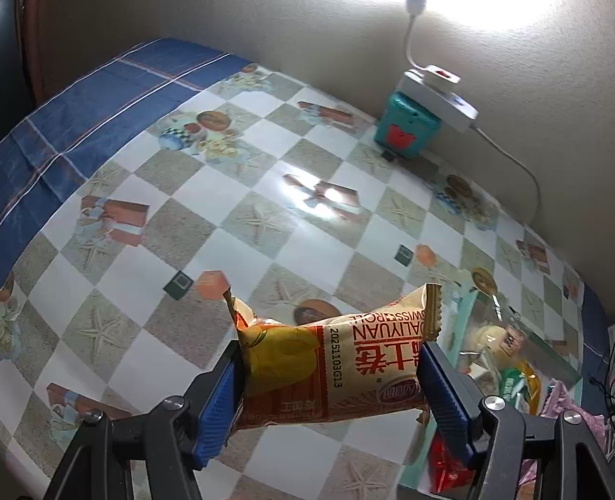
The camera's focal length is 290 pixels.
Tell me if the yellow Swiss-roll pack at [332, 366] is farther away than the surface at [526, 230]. No.
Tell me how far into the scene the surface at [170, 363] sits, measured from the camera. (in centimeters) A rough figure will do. About 21 centimeters.
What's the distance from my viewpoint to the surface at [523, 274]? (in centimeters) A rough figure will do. About 38 centimeters.
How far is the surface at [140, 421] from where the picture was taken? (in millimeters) About 63 millimeters.
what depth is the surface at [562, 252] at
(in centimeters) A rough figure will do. About 44 centimeters.
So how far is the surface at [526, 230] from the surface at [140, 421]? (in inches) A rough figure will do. About 23 inches.
